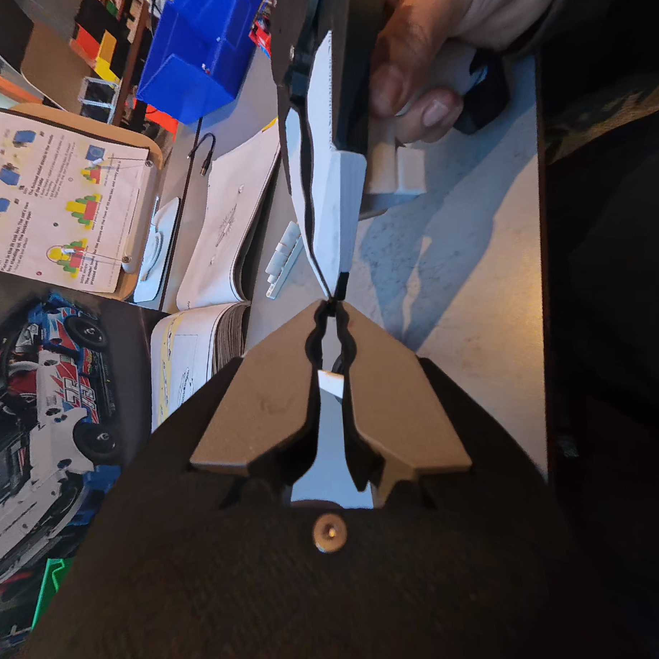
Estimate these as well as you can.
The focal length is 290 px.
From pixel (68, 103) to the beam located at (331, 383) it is 2.215 m.
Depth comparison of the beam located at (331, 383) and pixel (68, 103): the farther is pixel (68, 103).
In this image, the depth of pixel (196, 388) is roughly 0.319 m.
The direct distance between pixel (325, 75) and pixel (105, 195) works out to 0.566 m.
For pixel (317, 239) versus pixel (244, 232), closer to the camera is pixel (317, 239).
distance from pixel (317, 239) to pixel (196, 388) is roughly 0.254 m
